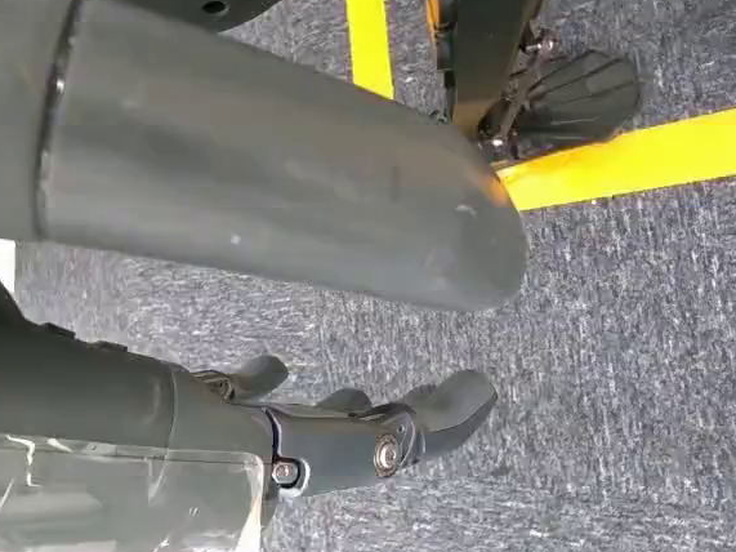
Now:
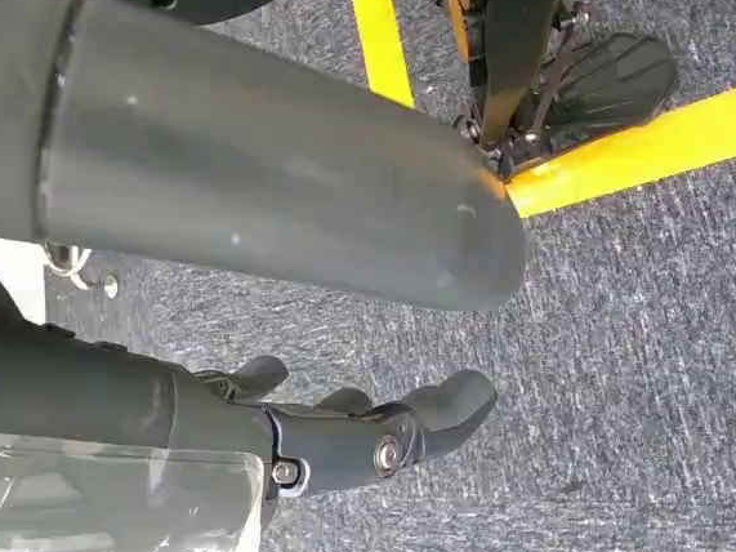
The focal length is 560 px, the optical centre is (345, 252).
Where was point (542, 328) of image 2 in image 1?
[489, 323]
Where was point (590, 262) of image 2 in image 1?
[541, 266]
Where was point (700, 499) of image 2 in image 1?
[610, 493]
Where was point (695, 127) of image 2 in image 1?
[651, 150]
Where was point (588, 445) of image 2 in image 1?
[519, 435]
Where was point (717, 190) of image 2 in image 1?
[663, 212]
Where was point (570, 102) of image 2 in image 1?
[538, 112]
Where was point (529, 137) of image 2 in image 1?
[495, 142]
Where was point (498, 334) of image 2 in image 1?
[449, 324]
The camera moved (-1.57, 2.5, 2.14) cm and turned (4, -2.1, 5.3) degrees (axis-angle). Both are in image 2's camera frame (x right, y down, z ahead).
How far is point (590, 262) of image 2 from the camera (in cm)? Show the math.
Match in image 1: (541, 266)
Lens distortion: small
Corrected for the turn = (541, 266) rotated by (-4, 2.1, -5.3) degrees = (567, 286)
Parallax in y = 286 - 262 = 24 px
Pixels from centre = 286 - 252 = 34 px
Depth = (focal length × move down - pixels from centre × move ahead) / parallax = (560 × 2.5 - 34 × 2.14) / 24 = (1400 - 72.76) / 24 = 1327.24 / 24 = 55.3 cm
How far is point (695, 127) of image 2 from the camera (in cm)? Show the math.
Match in image 1: (651, 150)
Lens distortion: small
Corrected for the turn = (651, 150) rotated by (-4, 2.1, -5.3) degrees = (665, 159)
Parallax in y = 159 - 127 = 32 px
Pixels from centre = 159 - 252 = -93 px
Depth = (focal length × move down - pixels from centre × move ahead) / parallax = (560 × 2.5 - (-93) × 2.14) / 32 = (1400 - (-199.02)) / 32 = 1599.02 / 32 = 50.0 cm
